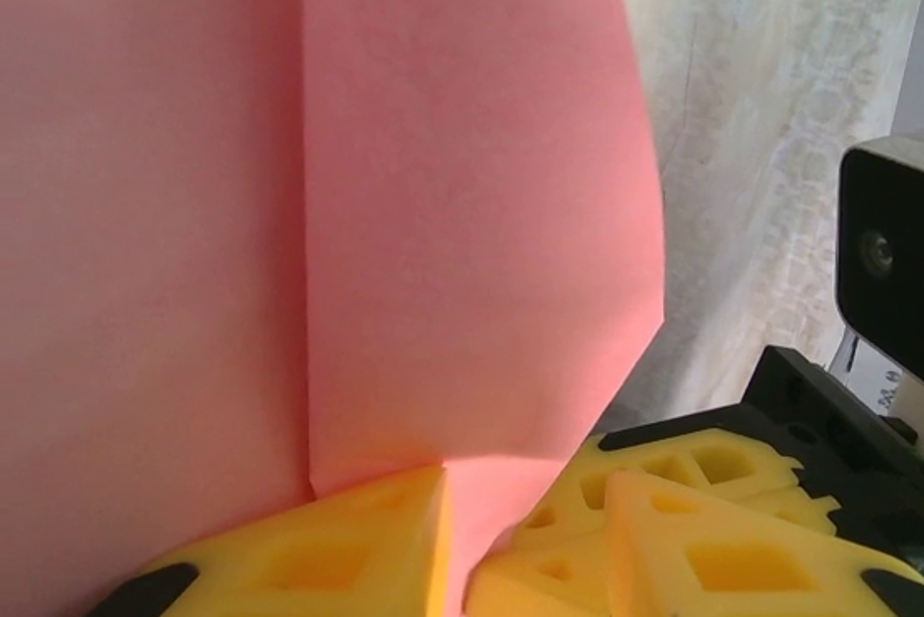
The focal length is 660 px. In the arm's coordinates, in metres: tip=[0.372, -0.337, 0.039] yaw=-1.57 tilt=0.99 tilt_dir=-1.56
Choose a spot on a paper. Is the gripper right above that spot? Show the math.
Paper: pixel (450, 189)
Going straight down, the gripper lands at: (502, 486)
Offset right in the picture ≈ -0.001 m
Offset up in the picture ≈ 0.045 m
Picture right, in the arm's axes = (cos(yaw), sin(yaw)) = (cos(-1.57), sin(-1.57)) = (0.001, -1.000)
Picture up, in the arm's axes = (-sin(yaw), cos(yaw)) = (1.000, 0.001)
Move = offset right × picture right + offset up × picture up = -0.001 × (0.001, -1.000) + 0.045 × (1.000, 0.001) = (0.045, 0.001) m
Goal = tip + move = (0.372, -0.337) + (0.045, 0.001) = (0.417, -0.336) m
Length of the move = √(0.045² + 0.001²) = 0.045 m
Lined up (within 0.02 m)? 0.045 ≥ 0.02, so no
